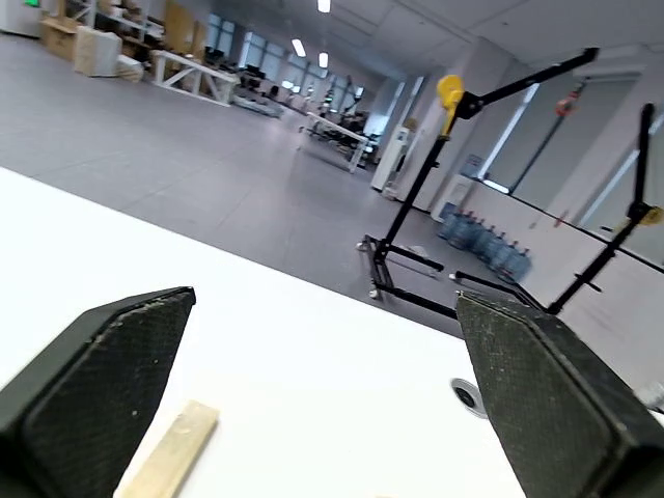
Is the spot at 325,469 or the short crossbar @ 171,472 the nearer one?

short crossbar @ 171,472

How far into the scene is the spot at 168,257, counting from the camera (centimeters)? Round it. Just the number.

39

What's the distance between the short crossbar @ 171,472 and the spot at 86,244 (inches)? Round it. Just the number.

11

